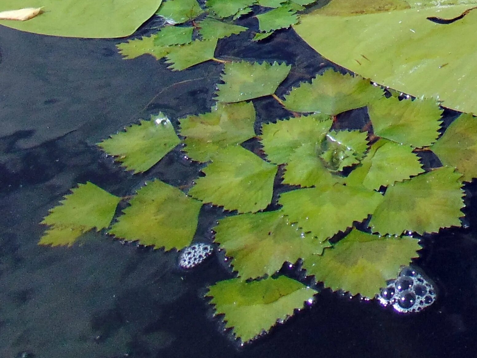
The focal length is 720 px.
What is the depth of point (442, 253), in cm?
31.8
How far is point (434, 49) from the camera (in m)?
0.386
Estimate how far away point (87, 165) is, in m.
0.361
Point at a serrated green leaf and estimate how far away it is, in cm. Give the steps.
Position in the image: (361, 262)
Endpoints: (307, 273), (419, 248)
Size in pixels = sqrt((419 - 307)^2 + (273 - 248)^2) = 115 px
Real size: about 5.0 cm
Depth = focal length * real size / size in pixels = 720 * 5.0 / 115 = 31.3 cm
